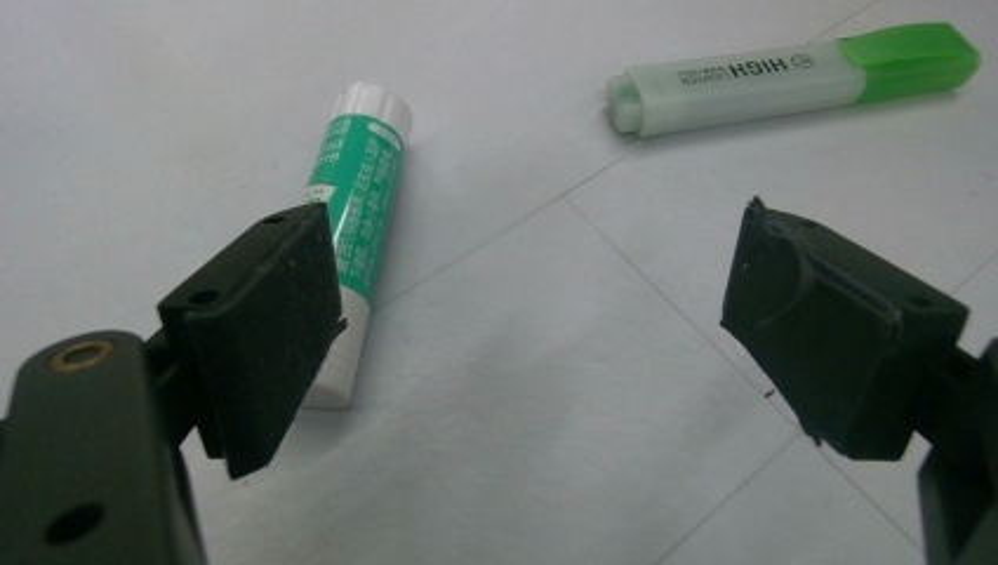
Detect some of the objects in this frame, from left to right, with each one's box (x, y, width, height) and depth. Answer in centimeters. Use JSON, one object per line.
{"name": "green white glue stick", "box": [304, 82, 108, 328], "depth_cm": 14.3}
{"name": "green white glue stick", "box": [605, 24, 377, 113], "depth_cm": 16.5}

